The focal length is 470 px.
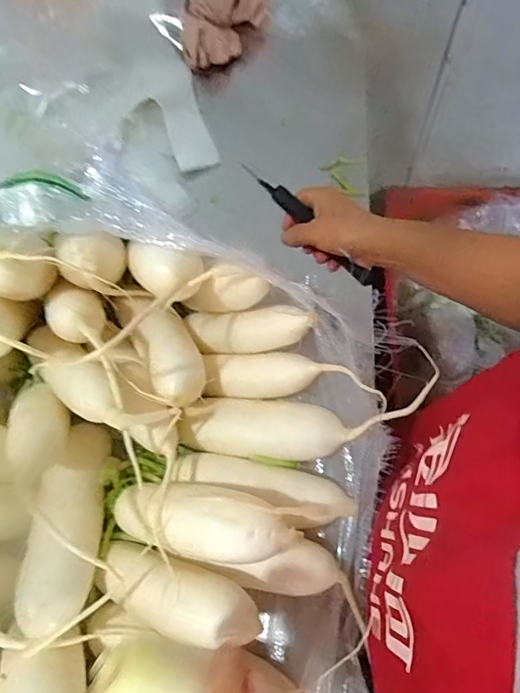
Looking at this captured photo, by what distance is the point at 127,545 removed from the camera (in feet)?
1.475

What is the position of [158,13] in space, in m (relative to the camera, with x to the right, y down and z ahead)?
(-0.146, -0.483, 0.731)

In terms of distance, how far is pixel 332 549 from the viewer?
0.439 metres

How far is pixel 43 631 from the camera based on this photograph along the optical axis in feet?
1.186

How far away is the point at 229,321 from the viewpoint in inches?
19.40

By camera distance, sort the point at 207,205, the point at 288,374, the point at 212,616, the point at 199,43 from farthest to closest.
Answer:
the point at 199,43 → the point at 207,205 → the point at 288,374 → the point at 212,616

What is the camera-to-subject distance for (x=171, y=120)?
2.286 ft

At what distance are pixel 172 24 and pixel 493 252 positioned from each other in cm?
61.2

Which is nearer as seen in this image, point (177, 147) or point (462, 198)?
point (177, 147)

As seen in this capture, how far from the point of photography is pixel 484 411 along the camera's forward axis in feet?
0.823

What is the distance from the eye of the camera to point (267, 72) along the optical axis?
0.781 metres

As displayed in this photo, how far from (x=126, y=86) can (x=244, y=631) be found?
0.710 m

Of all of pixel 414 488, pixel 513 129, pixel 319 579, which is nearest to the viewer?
pixel 414 488

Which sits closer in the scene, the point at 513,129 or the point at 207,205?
the point at 207,205

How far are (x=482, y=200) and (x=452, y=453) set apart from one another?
3.914 ft

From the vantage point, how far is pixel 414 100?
1058 millimetres

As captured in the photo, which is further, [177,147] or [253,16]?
[253,16]

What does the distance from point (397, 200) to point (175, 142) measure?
736 mm

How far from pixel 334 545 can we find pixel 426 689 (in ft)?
0.792

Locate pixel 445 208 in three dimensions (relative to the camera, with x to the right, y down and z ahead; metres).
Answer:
(0.494, -0.361, 1.242)

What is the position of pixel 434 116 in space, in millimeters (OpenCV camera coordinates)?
(406, -529, 1100)

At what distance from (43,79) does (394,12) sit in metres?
0.658

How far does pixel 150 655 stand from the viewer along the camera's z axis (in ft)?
0.767
